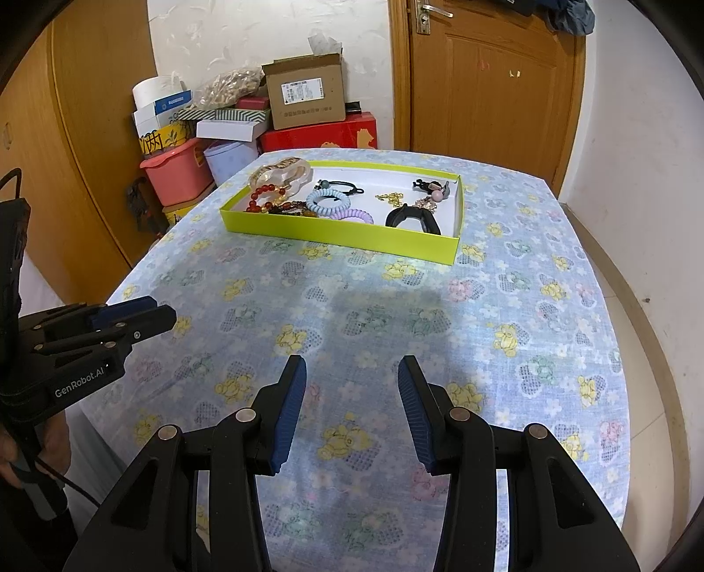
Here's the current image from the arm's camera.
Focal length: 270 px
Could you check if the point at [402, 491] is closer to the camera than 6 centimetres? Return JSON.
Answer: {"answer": false}
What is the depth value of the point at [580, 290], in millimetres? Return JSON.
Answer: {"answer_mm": 214}
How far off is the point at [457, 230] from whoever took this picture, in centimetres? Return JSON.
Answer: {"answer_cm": 25.3}
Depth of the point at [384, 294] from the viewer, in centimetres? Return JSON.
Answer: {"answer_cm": 23.2}
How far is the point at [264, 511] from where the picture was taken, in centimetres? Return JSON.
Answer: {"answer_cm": 12.1}
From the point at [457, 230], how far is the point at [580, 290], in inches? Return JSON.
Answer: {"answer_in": 6.2}
